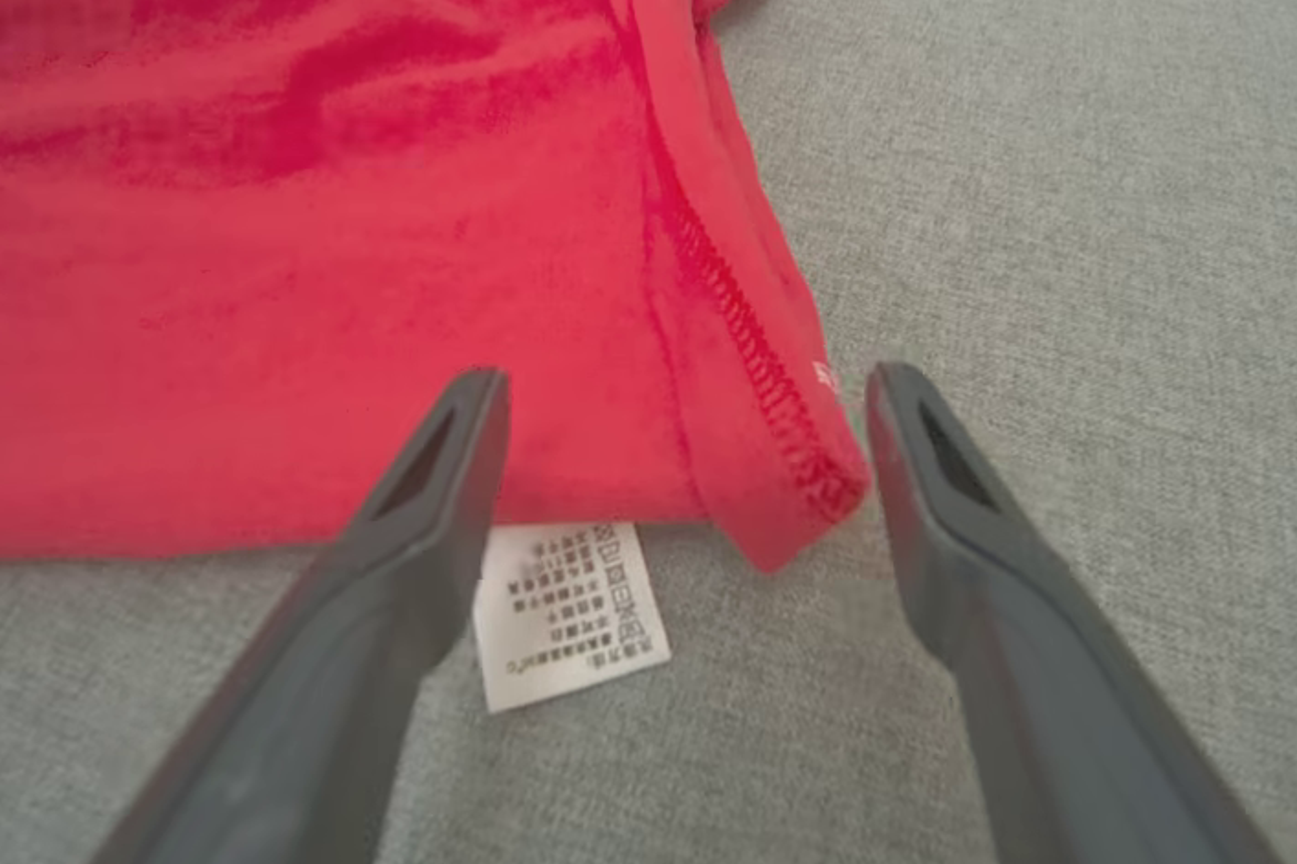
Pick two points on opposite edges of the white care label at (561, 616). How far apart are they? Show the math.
True size ≈ 2.6 cm
Edge pixels: (537, 527), (582, 690)
Size in the image = √((582 - 537)² + (690 - 527)²) = 169 px
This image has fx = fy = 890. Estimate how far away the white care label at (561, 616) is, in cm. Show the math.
Depth = focal length · true size / size in the image = 890 · 2.6 / 169 = 13.7 cm
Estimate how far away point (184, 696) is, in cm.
12.6
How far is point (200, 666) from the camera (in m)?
0.13
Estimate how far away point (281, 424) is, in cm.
14.8
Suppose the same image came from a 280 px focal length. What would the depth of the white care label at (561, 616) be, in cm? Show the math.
Depth = focal length · true size / size in the image = 280 · 2.6 / 169 = 4.3 cm
